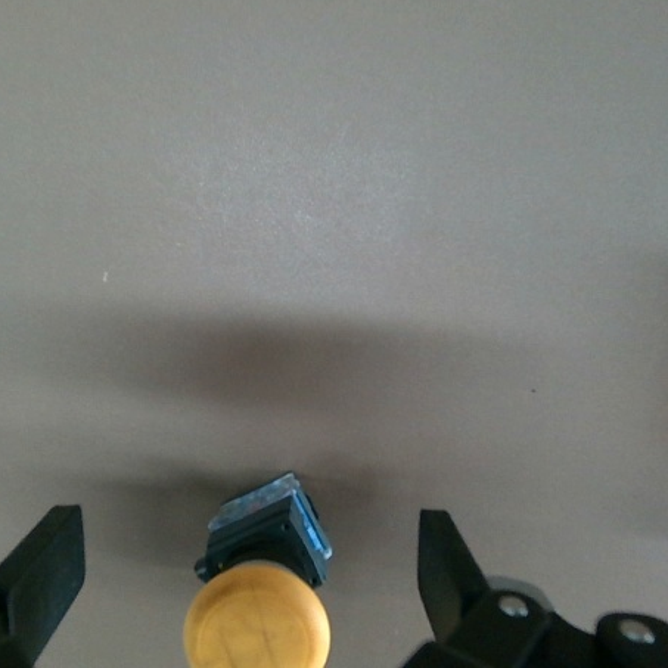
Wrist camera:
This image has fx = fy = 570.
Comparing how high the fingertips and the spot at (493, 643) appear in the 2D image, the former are higher.
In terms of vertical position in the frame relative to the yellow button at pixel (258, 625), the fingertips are further up.
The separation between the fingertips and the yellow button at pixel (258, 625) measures 2.8 cm.
